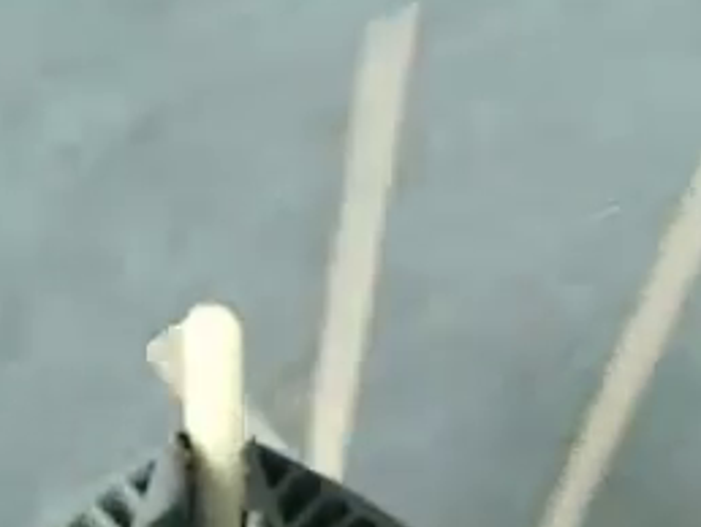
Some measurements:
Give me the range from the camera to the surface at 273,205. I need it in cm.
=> The depth is 35.8 centimeters.
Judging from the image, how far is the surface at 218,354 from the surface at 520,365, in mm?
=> About 243 millimeters apart.
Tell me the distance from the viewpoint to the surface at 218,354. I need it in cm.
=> Depth: 12.5 centimeters.
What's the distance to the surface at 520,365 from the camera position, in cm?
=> The surface at 520,365 sits about 35.9 centimeters away.
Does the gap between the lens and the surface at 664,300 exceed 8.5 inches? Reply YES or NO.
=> YES
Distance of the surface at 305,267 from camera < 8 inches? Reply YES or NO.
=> NO
